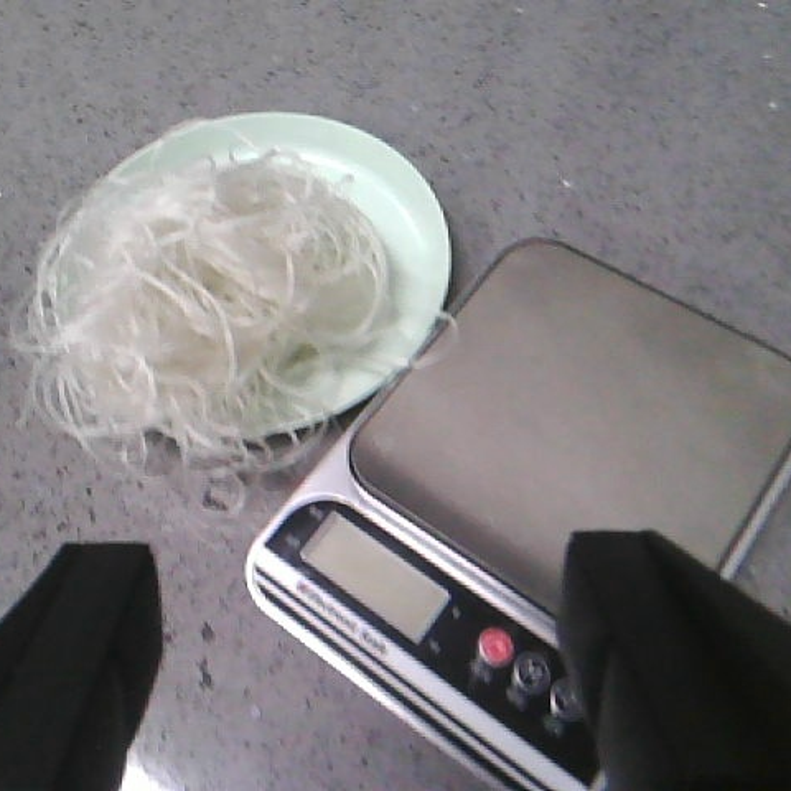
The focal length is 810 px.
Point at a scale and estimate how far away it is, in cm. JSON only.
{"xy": [585, 404], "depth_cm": 32.4}
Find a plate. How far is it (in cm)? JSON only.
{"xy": [384, 185], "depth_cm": 41.6}
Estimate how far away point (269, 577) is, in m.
0.312
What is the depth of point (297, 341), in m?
0.341
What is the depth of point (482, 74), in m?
0.466
